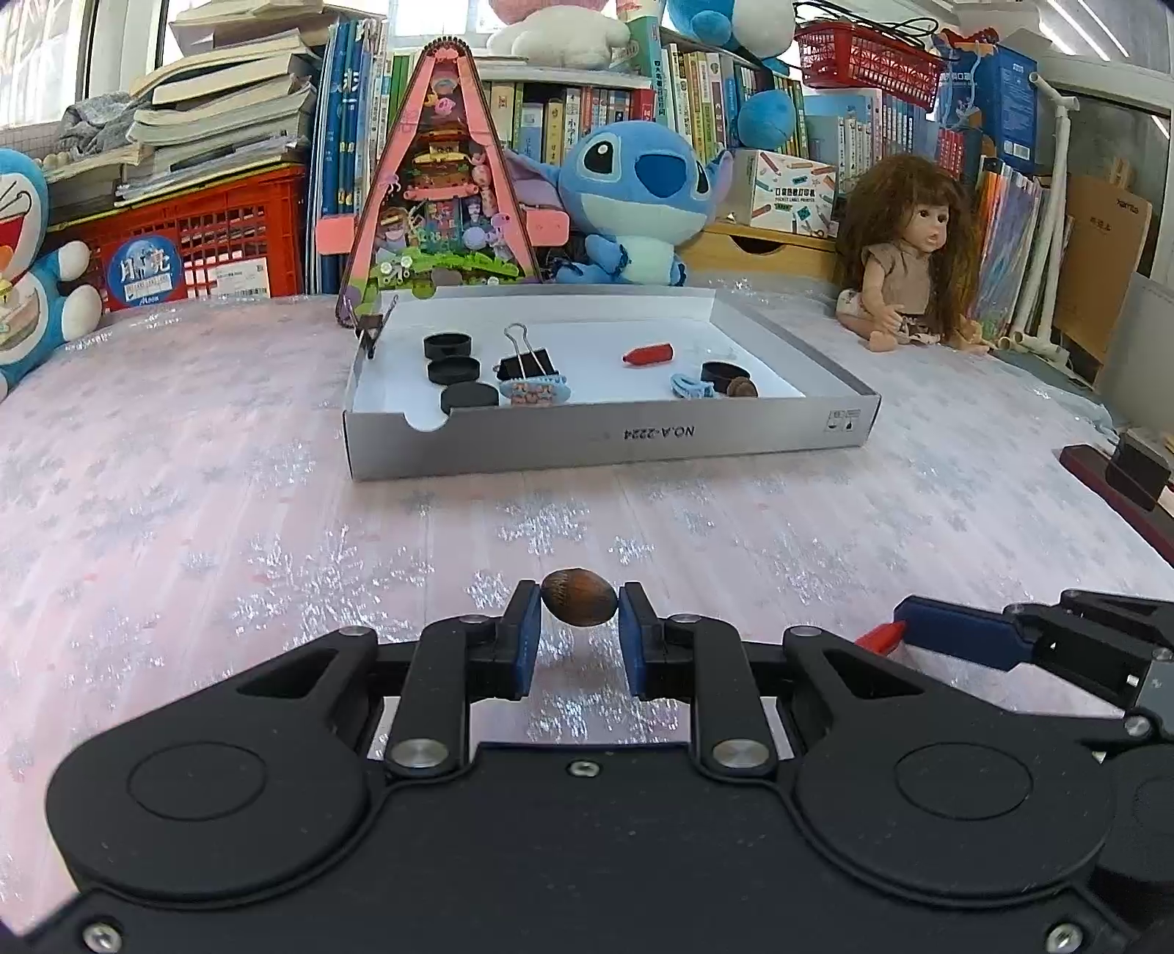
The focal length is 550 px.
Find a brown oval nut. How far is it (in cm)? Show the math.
Location: (580, 596)
Endpoints: (579, 568), (579, 627)
Size in pixels = 627 - 568 = 59 px
Real size ≈ 1.7 cm
Depth = focal length * real size / size in pixels = 550 * 1.7 / 59 = 15.8 cm
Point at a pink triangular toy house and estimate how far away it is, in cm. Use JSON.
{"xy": [440, 197], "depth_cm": 41.1}
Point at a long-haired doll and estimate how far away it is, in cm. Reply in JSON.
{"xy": [906, 251], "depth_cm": 52.0}
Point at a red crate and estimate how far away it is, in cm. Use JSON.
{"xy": [204, 234], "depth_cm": 41.9}
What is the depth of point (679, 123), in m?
0.555
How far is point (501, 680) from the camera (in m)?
0.093
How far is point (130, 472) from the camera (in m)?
0.222
